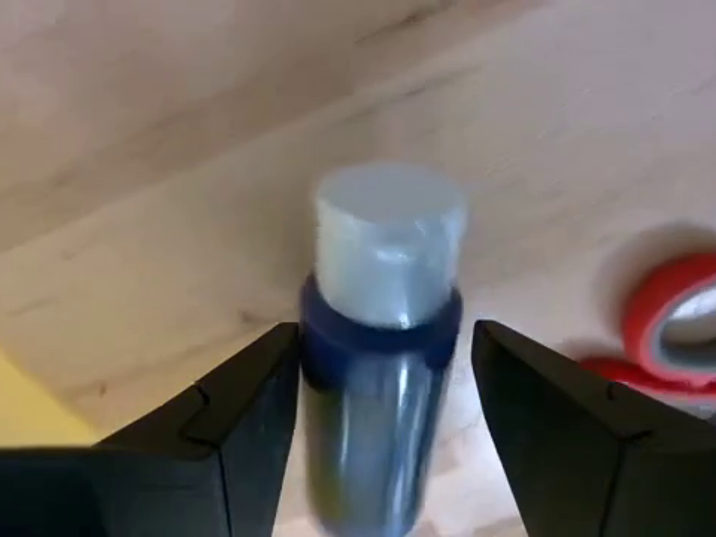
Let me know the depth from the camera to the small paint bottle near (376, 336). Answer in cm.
Depth: 9.1 centimeters.
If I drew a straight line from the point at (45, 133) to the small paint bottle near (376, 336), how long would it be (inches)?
approx 2.9 inches
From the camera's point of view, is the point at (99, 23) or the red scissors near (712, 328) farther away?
The red scissors near (712, 328), it's more distant.
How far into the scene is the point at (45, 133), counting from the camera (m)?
Looks like 0.091 meters.
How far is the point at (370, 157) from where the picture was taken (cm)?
The point at (370, 157) sits about 10.0 centimeters away.
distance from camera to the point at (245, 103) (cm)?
Depth: 9.2 centimeters.
